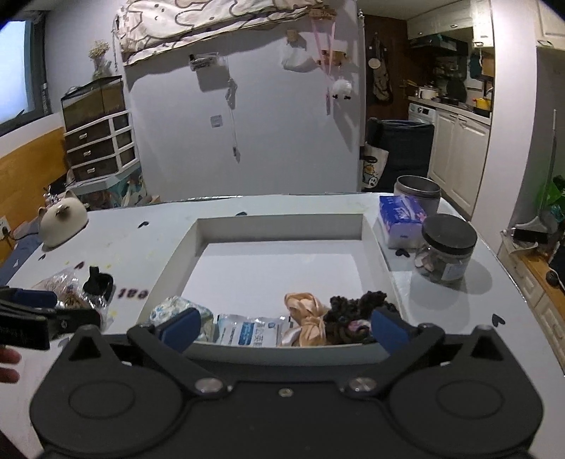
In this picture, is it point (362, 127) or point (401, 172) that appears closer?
point (362, 127)

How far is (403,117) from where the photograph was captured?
2784 millimetres

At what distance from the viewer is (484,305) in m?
0.319

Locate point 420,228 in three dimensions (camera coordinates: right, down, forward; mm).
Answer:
(234, -30, 424)

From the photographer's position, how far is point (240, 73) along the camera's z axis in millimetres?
973

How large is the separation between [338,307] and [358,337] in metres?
0.047

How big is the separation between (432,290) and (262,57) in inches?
43.49

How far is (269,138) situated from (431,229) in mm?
973

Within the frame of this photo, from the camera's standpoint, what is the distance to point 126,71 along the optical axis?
3.000 feet

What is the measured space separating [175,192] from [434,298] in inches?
52.56

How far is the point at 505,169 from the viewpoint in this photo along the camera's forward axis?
3.980 feet

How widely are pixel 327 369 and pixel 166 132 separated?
4.239ft

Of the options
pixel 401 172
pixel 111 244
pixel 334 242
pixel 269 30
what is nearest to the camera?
pixel 334 242

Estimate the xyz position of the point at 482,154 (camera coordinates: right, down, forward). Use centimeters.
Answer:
(143.7, -67.1, 146.1)

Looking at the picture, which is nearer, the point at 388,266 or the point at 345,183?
the point at 388,266

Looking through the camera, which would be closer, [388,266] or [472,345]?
[472,345]

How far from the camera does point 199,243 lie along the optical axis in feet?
1.593

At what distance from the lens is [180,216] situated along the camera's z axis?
60.8 cm

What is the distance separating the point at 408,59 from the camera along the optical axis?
2.374 m

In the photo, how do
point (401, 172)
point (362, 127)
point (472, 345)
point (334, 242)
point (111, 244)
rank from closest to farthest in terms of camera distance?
1. point (472, 345)
2. point (334, 242)
3. point (111, 244)
4. point (362, 127)
5. point (401, 172)

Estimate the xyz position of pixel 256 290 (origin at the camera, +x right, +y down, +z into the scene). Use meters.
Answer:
(-0.048, 0.067, 0.391)

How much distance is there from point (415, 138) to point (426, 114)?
1.565 meters

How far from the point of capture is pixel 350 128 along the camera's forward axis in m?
1.111
